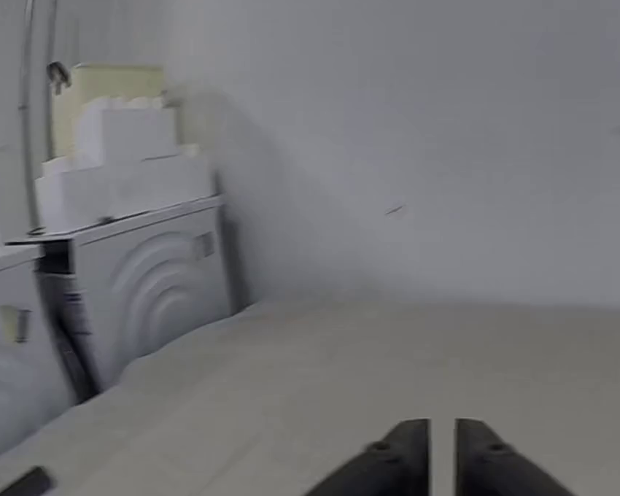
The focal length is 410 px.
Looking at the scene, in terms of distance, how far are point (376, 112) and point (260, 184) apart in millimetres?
476

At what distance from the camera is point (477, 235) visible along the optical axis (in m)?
1.050

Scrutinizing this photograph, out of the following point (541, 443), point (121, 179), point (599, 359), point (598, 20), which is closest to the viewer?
point (541, 443)

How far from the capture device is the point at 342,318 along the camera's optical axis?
108.5 cm

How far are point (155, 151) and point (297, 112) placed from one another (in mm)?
454

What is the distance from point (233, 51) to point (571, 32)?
1087 millimetres

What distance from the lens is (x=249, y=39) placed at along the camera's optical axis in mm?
1319

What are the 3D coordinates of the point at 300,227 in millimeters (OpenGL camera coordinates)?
(-33, 67, -1357)

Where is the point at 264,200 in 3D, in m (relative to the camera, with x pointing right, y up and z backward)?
(-0.158, 0.160, -1.414)

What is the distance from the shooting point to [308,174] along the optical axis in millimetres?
1299

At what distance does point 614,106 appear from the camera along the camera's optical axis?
0.778 metres

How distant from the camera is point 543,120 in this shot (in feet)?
2.910

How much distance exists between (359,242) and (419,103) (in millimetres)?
447

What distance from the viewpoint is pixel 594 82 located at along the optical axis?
2.597ft

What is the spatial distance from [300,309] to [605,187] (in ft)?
2.936

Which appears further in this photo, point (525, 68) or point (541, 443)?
point (525, 68)

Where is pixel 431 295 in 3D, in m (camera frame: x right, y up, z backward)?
(0.349, -0.139, -1.159)

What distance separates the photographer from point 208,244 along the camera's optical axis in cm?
134.2

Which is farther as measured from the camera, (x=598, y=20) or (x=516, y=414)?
(x=598, y=20)

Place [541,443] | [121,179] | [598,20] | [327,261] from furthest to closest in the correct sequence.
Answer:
[327,261] → [121,179] → [598,20] → [541,443]

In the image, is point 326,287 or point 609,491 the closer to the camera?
point 609,491

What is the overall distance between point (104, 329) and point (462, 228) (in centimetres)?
98.8

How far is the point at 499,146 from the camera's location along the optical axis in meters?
0.965
